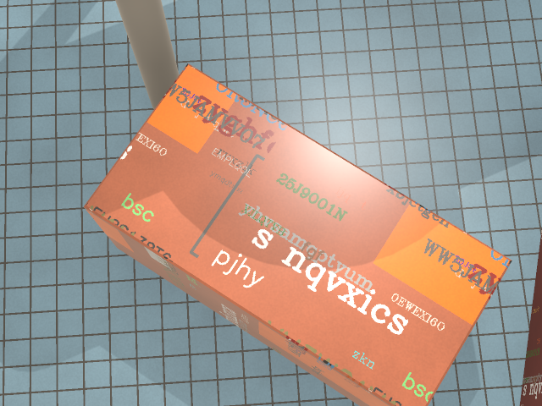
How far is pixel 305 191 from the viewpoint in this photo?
0.294 meters

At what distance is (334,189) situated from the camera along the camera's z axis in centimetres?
29.5

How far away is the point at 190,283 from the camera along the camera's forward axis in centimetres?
31.0

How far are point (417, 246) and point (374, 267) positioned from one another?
0.054ft

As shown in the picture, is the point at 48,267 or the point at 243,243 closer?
the point at 243,243

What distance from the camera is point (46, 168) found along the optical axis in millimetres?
371

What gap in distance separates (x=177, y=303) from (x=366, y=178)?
0.107m

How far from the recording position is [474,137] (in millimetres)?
376

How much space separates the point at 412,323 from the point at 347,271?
2.7cm

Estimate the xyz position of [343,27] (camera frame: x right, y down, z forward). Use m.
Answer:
(0.033, -0.080, 0.389)

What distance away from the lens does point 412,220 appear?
0.959 feet

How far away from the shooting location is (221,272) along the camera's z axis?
0.942 feet

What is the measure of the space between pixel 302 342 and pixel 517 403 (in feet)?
0.383

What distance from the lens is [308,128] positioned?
0.376 metres

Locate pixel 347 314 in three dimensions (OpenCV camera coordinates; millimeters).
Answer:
(26, 37, 284)

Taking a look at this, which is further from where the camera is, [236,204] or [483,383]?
[483,383]

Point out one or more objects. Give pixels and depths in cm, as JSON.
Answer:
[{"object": "box", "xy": [296, 244], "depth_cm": 29.0}]
